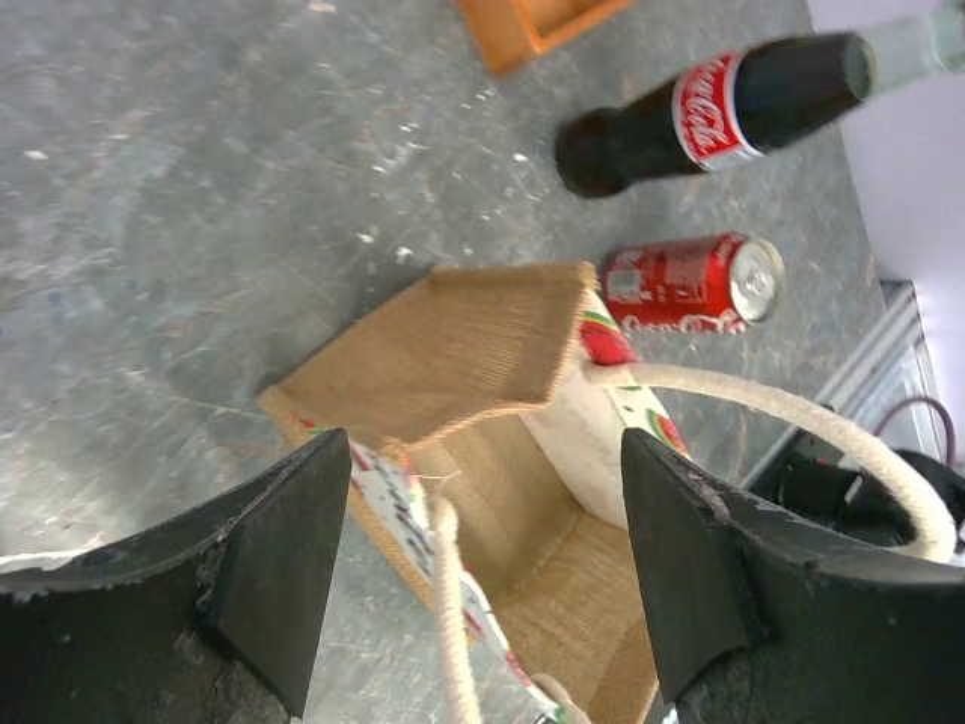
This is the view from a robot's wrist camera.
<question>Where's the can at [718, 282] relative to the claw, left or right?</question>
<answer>Right.</answer>
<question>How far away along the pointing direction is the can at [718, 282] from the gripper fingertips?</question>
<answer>About 182 mm.</answer>
